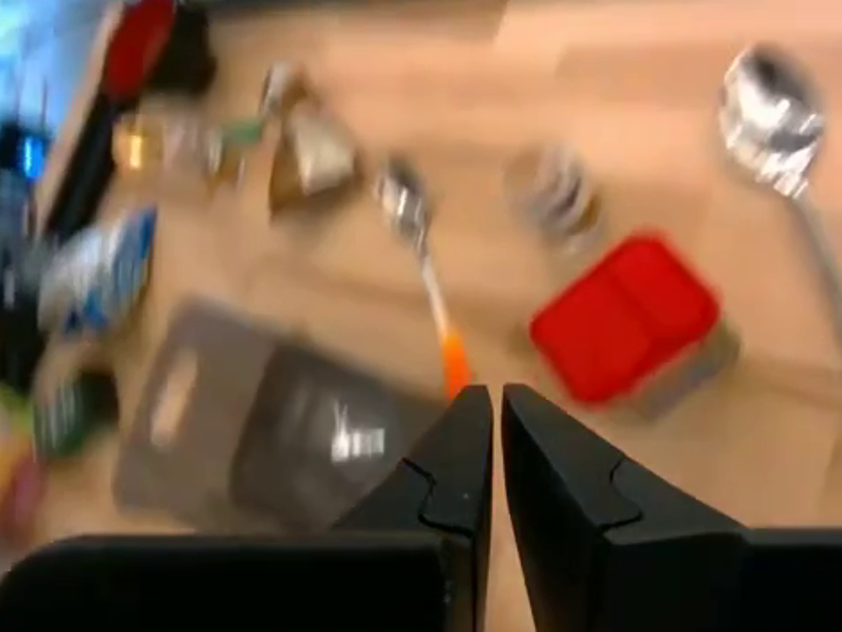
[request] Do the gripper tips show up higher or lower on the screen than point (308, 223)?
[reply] lower
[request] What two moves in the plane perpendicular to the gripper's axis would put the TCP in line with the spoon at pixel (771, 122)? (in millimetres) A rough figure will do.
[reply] 138 right, 47 up
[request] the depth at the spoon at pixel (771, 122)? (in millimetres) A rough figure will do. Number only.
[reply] 267
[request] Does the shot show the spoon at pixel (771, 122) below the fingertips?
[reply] no
